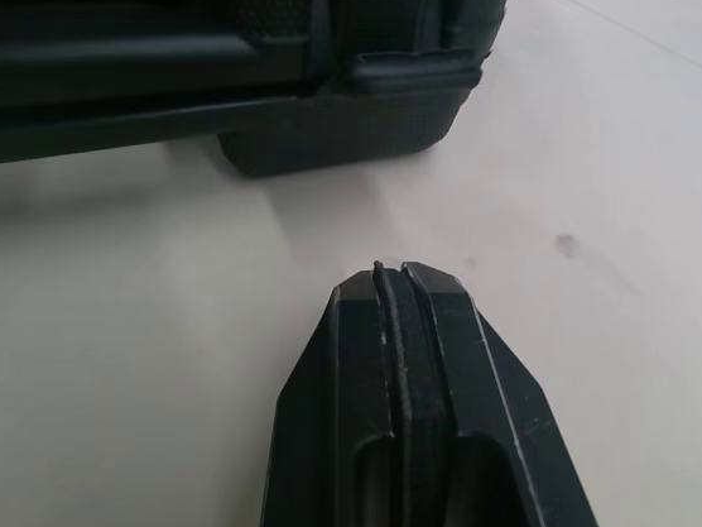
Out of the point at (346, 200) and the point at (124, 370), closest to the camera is the point at (124, 370).
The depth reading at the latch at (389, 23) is 9.5 cm.
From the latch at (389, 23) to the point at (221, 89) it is 3.4 cm.
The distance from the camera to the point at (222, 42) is 8.6 cm.
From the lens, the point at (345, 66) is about 9.9 cm away.
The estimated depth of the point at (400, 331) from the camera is 6.7 cm.
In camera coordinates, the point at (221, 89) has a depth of 9.3 cm.
